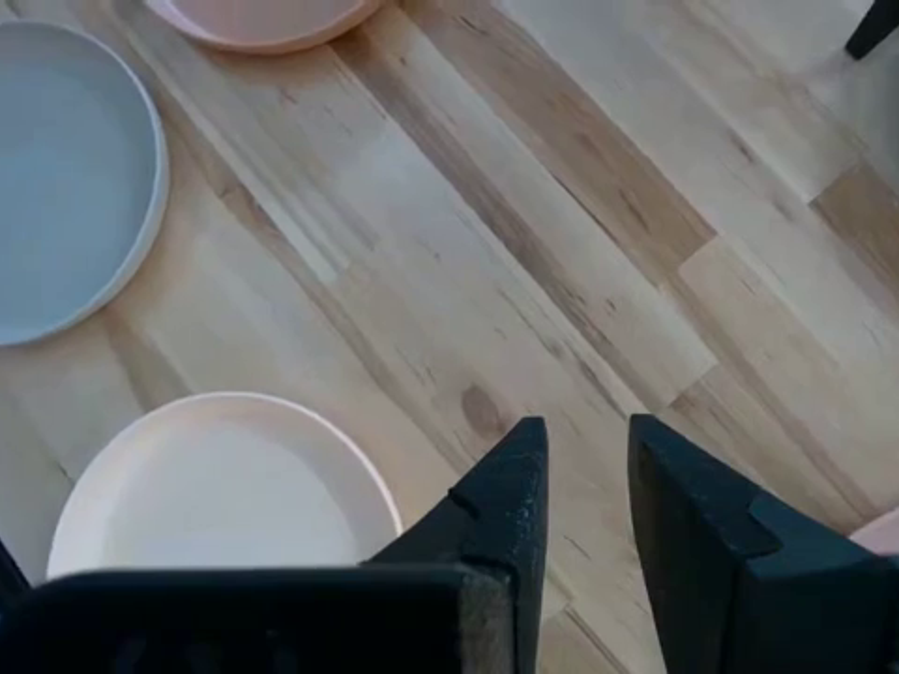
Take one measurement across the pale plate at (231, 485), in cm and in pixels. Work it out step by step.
True size ≈ 16.1 cm
Edges: (76, 488), (379, 475)
Size in pixels = sqrt((379 - 76)^2 + (488 - 475)^2) = 303 px
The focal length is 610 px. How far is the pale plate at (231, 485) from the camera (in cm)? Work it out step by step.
Distance = focal length * true size / size in pixels = 610 * 16.1 / 303 = 32.4 cm
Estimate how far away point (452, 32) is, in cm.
34.2
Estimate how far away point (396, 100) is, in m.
0.340
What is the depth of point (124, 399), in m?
0.336
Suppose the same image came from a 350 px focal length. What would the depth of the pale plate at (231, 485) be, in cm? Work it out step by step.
Distance = focal length * true size / size in pixels = 350 * 16.1 / 303 = 18.6 cm
